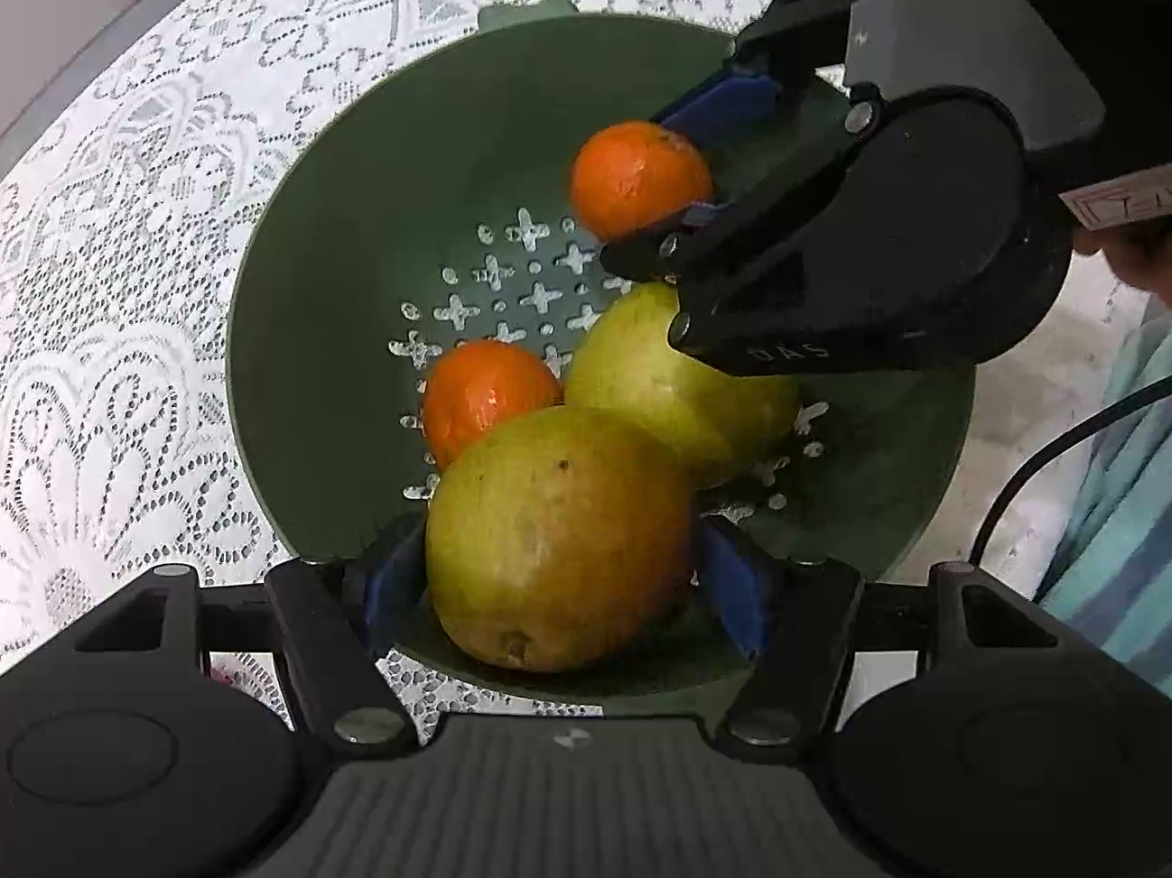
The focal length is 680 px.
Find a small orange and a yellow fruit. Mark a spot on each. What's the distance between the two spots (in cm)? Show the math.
Small orange: pixel (483, 383), depth ≈ 19.7 cm
Yellow fruit: pixel (558, 526), depth ≈ 12.6 cm
Difference in the image plane ≈ 3.5 cm
Depth difference = 19.7 − 12.6 = 7.1 cm
Distance = √(difference in the image plane² + depth difference²) = √(3.5² + 7.1²) = 7.9 cm
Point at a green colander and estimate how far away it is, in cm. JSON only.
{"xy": [423, 229], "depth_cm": 23.5}
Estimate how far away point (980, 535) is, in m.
0.20
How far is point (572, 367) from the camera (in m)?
0.20
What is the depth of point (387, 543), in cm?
12.7
